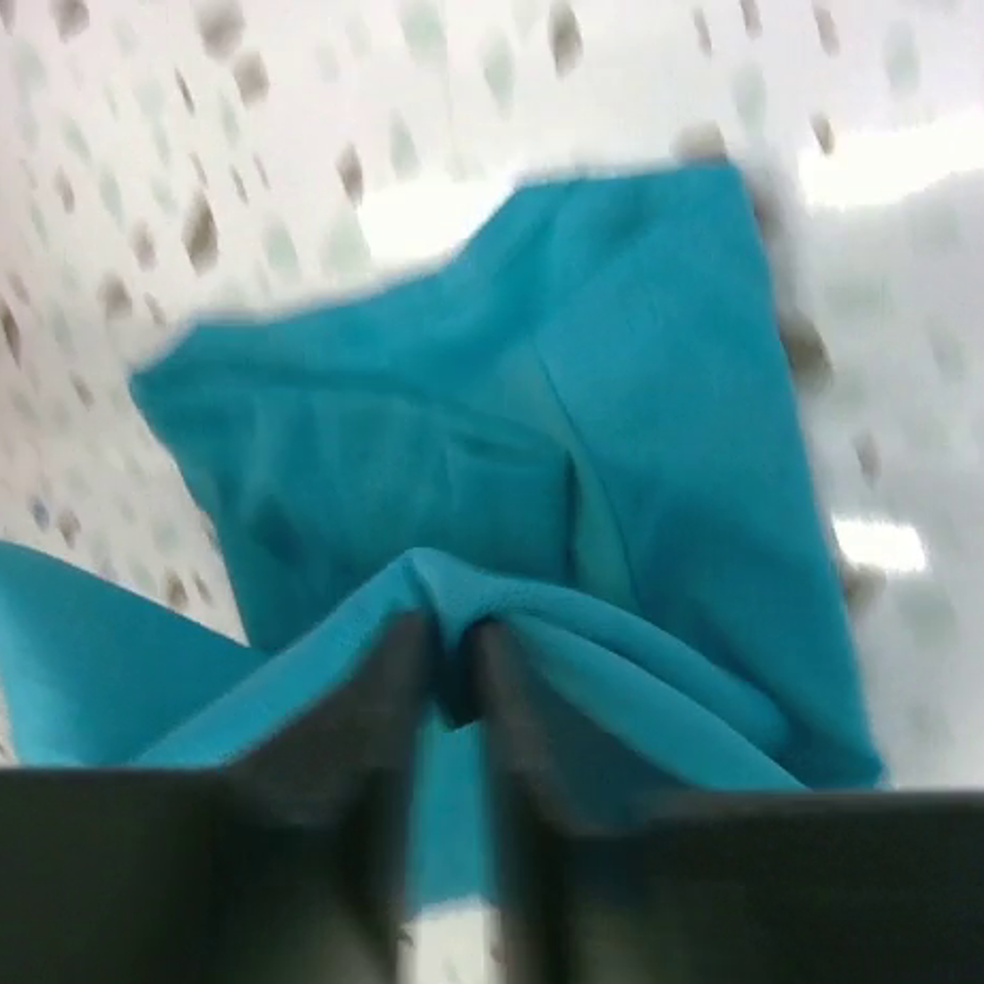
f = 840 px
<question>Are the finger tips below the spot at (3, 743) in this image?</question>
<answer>No.</answer>
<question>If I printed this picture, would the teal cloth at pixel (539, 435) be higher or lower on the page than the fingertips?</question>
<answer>The teal cloth at pixel (539, 435) is higher in the picture.</answer>
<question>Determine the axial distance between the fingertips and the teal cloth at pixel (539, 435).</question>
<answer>The gripper's remaining advance to be level with the teal cloth at pixel (539, 435) is 0.104 m.</answer>
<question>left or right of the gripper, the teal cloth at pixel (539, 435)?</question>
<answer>Relative to the gripper, the teal cloth at pixel (539, 435) is on the right.</answer>
